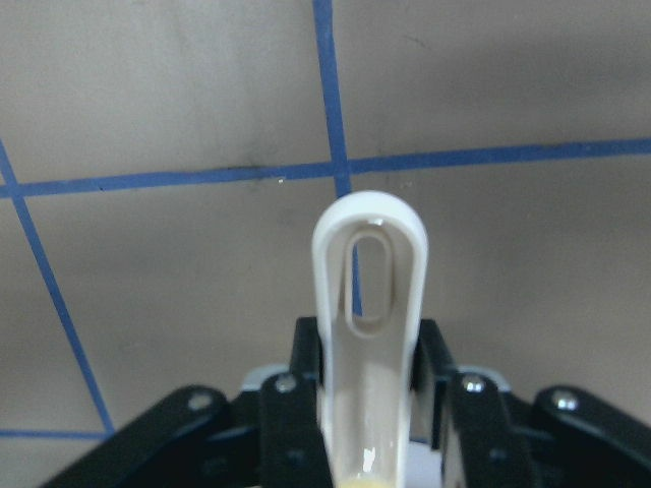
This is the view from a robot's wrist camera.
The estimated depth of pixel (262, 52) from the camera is 0.272 m.
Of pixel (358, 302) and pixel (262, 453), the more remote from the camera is pixel (358, 302).
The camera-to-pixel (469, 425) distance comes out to 0.092 m.
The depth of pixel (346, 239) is 0.134 m.
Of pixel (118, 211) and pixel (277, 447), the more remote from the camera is pixel (118, 211).
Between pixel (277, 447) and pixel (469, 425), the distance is 0.037 m.
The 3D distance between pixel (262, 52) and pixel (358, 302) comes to 0.173 m.
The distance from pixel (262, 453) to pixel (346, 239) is 0.065 m.
